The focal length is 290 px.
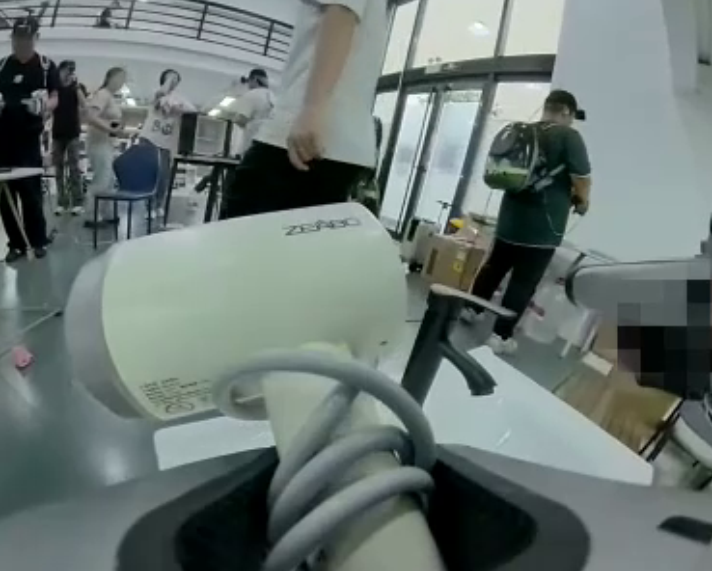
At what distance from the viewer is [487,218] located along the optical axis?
2.667m

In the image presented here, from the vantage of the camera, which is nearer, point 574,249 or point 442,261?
point 574,249

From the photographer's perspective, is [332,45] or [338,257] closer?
[338,257]

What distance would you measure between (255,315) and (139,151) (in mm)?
2659

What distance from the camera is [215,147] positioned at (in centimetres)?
281.3

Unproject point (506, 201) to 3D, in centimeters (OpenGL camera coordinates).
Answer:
(99.9, 57.1, -179.9)

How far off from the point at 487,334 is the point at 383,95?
4.459 meters

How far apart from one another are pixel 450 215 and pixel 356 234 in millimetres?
3862

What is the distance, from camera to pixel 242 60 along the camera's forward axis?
13.998 ft

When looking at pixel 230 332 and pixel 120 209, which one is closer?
pixel 230 332

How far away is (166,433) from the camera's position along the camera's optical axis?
241 mm

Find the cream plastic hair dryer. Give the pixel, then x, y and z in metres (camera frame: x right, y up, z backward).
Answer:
(253, 319), at (-0.037, -0.012, -0.100)

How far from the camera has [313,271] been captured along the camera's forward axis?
10.8cm

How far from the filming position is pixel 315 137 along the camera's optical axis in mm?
581

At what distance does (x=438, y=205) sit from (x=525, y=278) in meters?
2.301

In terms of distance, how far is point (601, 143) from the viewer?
196.0cm

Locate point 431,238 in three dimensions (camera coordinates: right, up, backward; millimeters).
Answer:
(709, 452, -2702)

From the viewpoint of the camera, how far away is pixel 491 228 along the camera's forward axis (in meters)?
2.657
